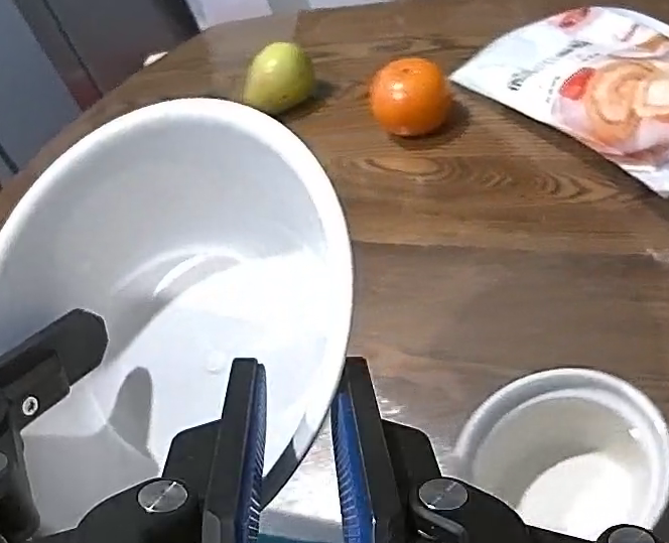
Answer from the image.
Which is nearer to the camera, would you say: point (465,343) or point (614,18)?
point (465,343)
From where this photo was taken, how far away is point (618,125)?
34.5 centimeters
what is distance of point (343,188) to the camera
44.6 centimeters
What's the as-the-crow-flies distance from point (343,188) to point (4,146)?
138.3 centimeters
What is the distance between point (268,327) and point (399,215), measured point to point?
25.6 centimeters
Answer this for the image: point (399,215) closer to the camera than point (4,146)?
yep
